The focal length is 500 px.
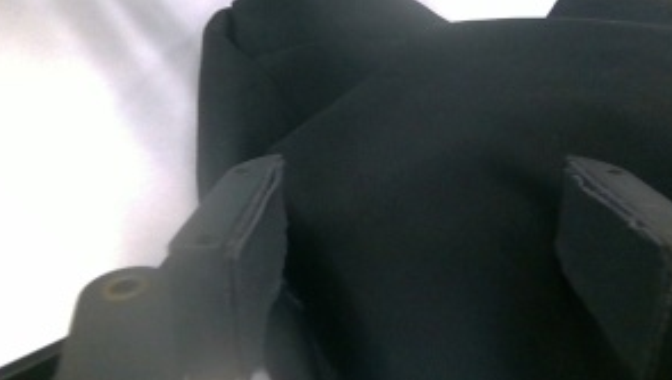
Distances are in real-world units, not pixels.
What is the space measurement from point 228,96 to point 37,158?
0.221ft

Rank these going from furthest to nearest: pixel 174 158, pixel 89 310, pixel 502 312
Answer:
pixel 174 158, pixel 502 312, pixel 89 310

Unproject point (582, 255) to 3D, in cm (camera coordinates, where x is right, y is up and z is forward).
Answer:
(4.6, -1.2, 9.0)

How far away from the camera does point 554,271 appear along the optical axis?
0.387 ft

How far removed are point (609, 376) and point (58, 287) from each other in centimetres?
14.5

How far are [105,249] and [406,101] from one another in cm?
10.7

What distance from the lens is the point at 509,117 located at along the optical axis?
0.160 m

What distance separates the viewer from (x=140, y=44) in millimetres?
211

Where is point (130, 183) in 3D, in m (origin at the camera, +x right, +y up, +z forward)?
(-0.068, 0.003, 0.170)

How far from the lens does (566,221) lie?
0.326 ft

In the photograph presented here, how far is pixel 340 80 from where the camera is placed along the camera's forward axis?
19.1 cm

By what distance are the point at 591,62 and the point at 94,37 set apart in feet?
0.657

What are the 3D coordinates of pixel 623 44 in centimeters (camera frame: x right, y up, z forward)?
(10.7, 5.4, 17.3)

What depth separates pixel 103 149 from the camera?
17.9 centimetres

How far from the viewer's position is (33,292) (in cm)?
15.0

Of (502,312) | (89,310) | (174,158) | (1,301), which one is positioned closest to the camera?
(89,310)

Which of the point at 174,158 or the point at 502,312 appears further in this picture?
the point at 174,158

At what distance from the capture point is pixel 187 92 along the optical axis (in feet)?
0.637

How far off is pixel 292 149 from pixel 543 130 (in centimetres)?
8.3

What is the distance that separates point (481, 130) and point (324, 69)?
0.229 feet

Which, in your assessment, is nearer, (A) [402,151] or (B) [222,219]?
(B) [222,219]

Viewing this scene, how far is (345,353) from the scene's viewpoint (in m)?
0.117
